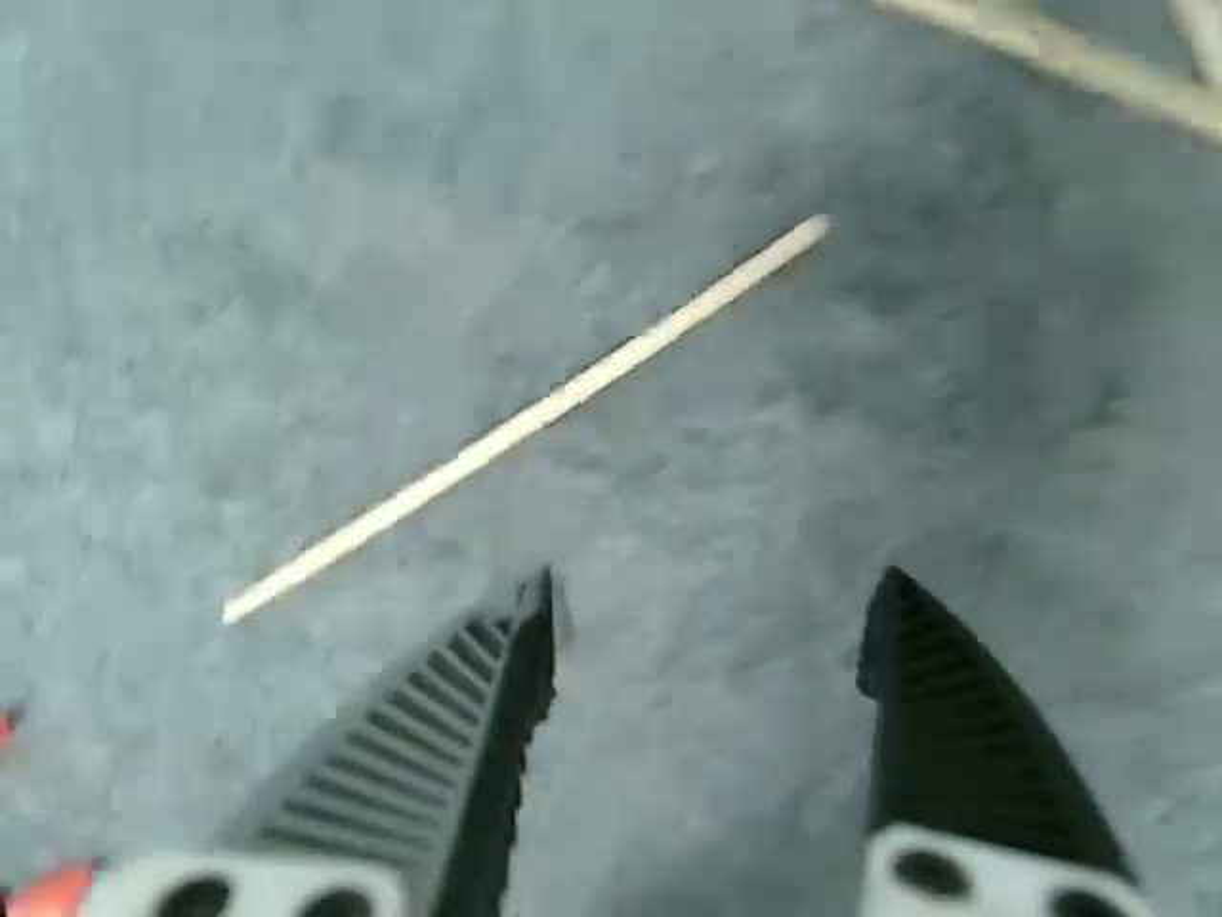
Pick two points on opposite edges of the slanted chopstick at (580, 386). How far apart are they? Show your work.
Actual size ~ 19.8 cm
Opposite edges: (224, 621), (830, 222)
Size in pixels = sqrt((830 - 224)**2 + (621 - 222)**2) = 726 px
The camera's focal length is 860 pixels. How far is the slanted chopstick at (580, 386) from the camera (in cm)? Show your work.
Depth = focal length * actual size / size in pixels = 860 * 19.8 / 726 = 23.5 cm
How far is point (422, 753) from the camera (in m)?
0.092
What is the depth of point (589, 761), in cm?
25.7
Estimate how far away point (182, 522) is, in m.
0.238
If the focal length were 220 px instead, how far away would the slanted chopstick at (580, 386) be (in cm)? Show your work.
Depth = focal length * actual size / size in pixels = 220 * 19.8 / 726 = 6.0 cm
